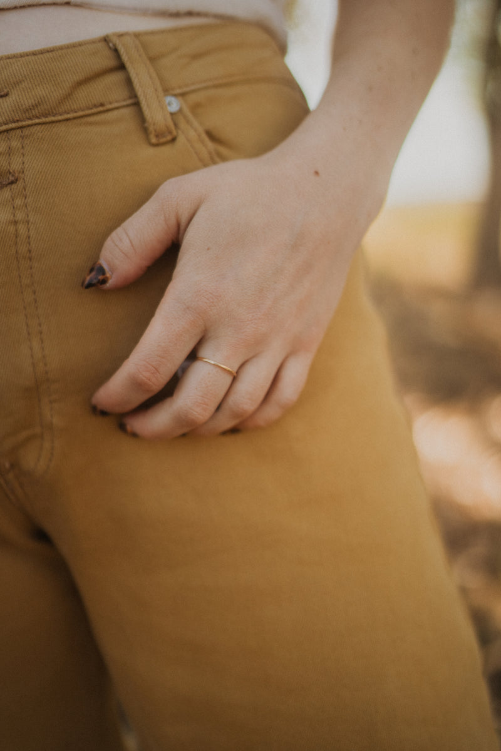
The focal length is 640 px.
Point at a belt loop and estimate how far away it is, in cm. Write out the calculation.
Pixel: (145, 87)
Edges: (123, 34), (168, 141)
Size in pixels = √((168 − 123)² + (141 − 34)²) = 116 px
Actual size ≈ 5.5 cm
Distance = focal length × actual size / size in pixels = 640 × 5.5 / 116 = 30.3 cm
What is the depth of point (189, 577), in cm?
30.8
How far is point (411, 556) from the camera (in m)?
0.33
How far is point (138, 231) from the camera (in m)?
0.29
